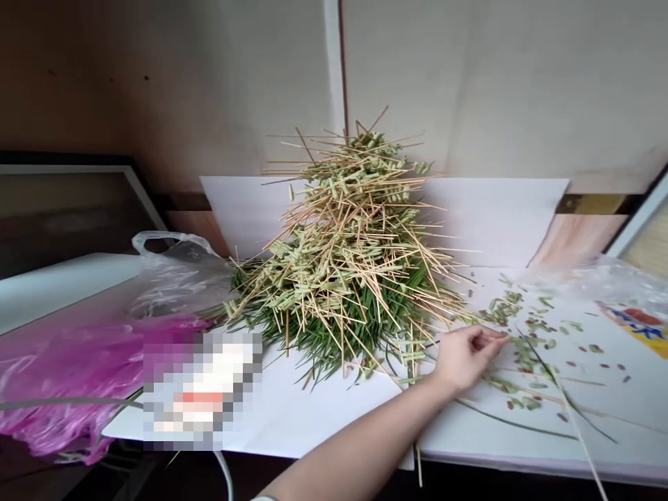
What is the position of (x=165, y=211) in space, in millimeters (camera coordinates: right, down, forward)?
(-575, -181, 884)

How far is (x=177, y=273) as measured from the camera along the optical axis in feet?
1.630

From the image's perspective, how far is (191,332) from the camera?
0.494 m

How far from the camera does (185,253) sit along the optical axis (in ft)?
1.691

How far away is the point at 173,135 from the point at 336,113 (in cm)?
46.2

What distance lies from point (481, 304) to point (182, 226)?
1.032 meters

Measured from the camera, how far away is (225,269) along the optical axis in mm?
576

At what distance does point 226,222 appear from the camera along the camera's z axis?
84.5 centimetres

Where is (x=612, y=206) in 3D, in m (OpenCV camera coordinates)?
(0.855, -0.184, 0.560)

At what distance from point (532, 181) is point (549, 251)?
11.87 inches

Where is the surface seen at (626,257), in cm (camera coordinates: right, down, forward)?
(80.7, 2.3, 49.3)

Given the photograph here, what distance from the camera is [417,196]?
1.577 feet

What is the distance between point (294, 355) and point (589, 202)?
106.1cm

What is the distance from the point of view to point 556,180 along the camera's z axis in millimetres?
489

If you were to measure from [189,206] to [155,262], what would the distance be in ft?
1.444

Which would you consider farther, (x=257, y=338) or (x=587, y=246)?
(x=587, y=246)

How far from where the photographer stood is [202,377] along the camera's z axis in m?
0.392

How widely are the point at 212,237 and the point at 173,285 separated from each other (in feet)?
1.456

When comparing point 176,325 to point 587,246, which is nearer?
point 176,325

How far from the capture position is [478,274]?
25.48 inches
